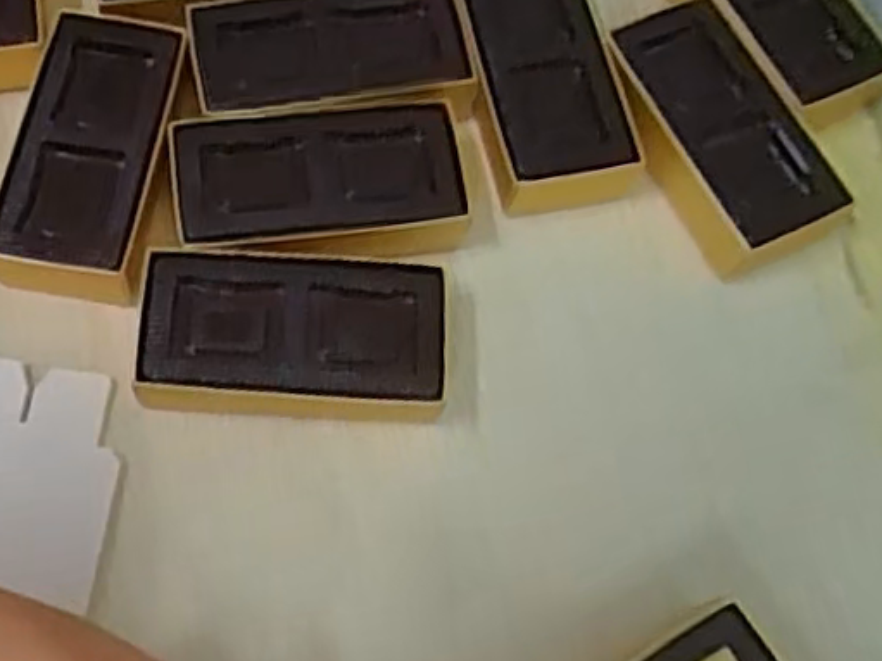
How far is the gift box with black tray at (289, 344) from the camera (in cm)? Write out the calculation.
Opposite edges: (138, 328), (446, 342)
Real size ~ 11.7 cm
Apparent size = sqrt((446 - 138)**2 + (342 - 328)**2) = 308 px
Focal length ~ 1090 px
Distance = focal length * real size / apparent size = 1090 * 11.7 / 308 = 41.4 cm
